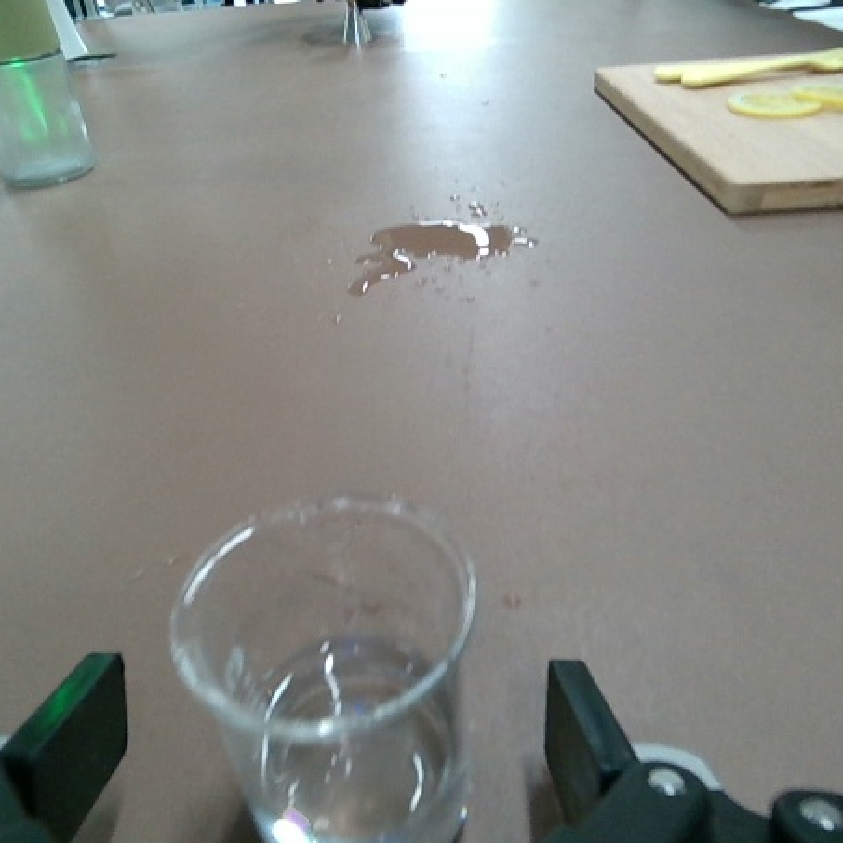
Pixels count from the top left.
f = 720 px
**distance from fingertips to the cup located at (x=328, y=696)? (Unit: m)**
~0.008 metres

